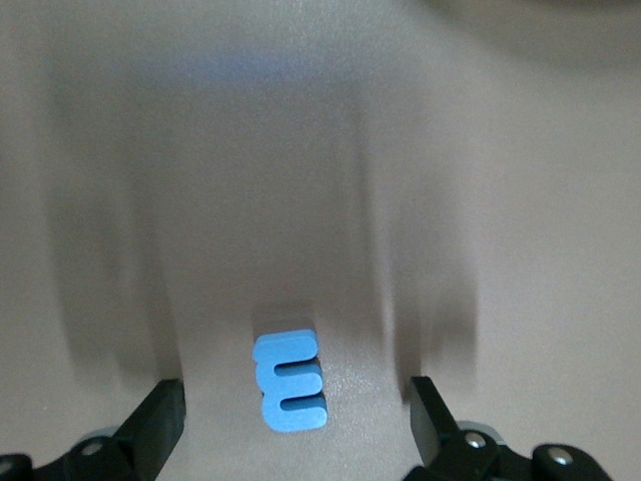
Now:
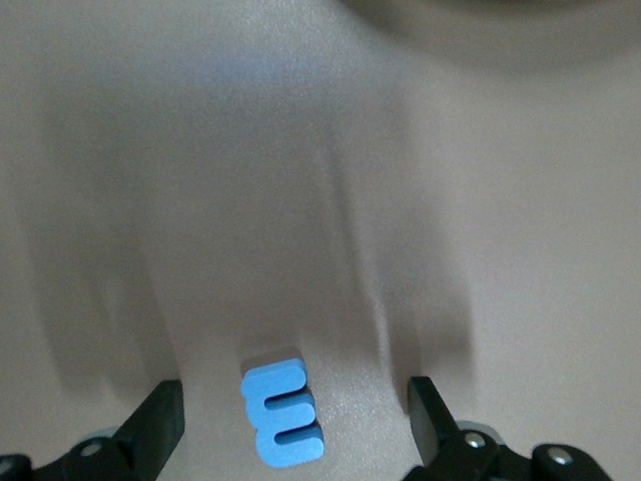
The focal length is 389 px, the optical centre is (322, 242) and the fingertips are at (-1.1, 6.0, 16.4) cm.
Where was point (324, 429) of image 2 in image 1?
[328, 400]
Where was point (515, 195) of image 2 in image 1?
[543, 192]
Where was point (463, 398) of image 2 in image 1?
[464, 385]
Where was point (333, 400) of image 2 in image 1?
[339, 373]
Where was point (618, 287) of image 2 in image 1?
[633, 291]
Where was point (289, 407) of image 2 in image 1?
[297, 375]
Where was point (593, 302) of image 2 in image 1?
[606, 304]
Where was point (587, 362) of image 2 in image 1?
[592, 361]
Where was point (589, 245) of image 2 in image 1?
[610, 247]
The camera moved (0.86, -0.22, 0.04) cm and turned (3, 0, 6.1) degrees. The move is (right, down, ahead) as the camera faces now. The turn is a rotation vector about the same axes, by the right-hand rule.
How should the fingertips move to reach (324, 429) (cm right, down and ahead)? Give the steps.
In image 1: (328, 400)
Lens distortion: small
With the camera's turn undone = (328, 400) rotated by (-3, 0, -6.1) degrees = (346, 423)
Parallax in x = 346 − 324 = 22 px
Pixels from centre = 346 − 322 = 24 px
Depth = (focal length × move right − pixels from centre × move ahead) ÷ parallax = (389 × 0.86 − 24 × 0.04) ÷ 22 = (334.54 − 0.96) ÷ 22 = 333.58 ÷ 22 = 15.2 cm
Right of the camera = (x − centre x) × depth ÷ focal length = (324 − 322) × 15.2 ÷ 389 = 0.1 cm
Down from the camera = (y − centre y) × depth ÷ focal length = (429 − 242) × 15.2 ÷ 389 = 7.3 cm
Offset = (right, down, depth) − fingertips = (0.1, 7.3, 15.2) − (-1.1, 6.0, 16.4) = (1.2, 1.3, -1.2) cm
Would closing now pinch that exact spot? maybe
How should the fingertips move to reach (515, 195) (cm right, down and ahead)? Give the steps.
In image 1: (543, 192)
Lens distortion: small
With the camera's turn undone = (543, 192) rotated by (-3, 0, -6.1) degrees = (536, 190)
Parallax in x = 536 − 515 = 21 px
Pixels from centre = 536 − 322 = 214 px
Depth = (focal length × move right − pixels from centre × move ahead) ÷ parallax = (389 × 0.86 − 214 × 0.04) ÷ 21 = (334.54 − 8.56) ÷ 21 = 325.98 ÷ 21 = 15.5 cm
Right of the camera = (x − centre x) × depth ÷ focal length = (515 − 322) × 15.5 ÷ 389 = 7.7 cm
Down from the camera = (y − centre y) × depth ÷ focal length = (195 − 242) × 15.5 ÷ 389 = -1.9 cm
Offset = (right, down, depth) − fingertips = (7.7, -1.9, 15.5) − (-1.1, 6.0, 16.4) = (8.8, -7.9, -0.9) cm
Would closing now pinch that exact spot? no
